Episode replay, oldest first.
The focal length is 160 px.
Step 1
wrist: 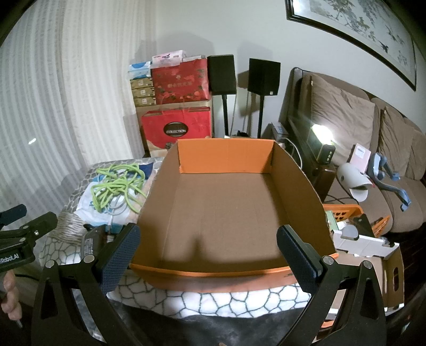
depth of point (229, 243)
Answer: About 26.2 centimeters.
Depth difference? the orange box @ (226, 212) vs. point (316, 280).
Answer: About 26.4 centimeters.
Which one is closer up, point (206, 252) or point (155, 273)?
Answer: Point (155, 273).
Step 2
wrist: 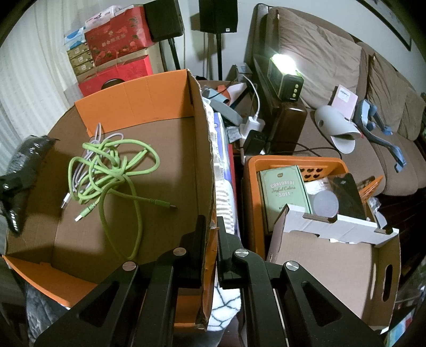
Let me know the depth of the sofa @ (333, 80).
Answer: About 51.6 centimeters.
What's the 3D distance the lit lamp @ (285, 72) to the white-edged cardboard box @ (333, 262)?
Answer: About 41.3 centimeters.
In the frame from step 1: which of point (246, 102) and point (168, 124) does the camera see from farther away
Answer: Point (246, 102).
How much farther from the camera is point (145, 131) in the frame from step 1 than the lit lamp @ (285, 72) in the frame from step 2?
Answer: 43.0 centimeters.
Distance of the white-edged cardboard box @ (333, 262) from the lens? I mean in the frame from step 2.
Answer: About 18.0 centimeters.
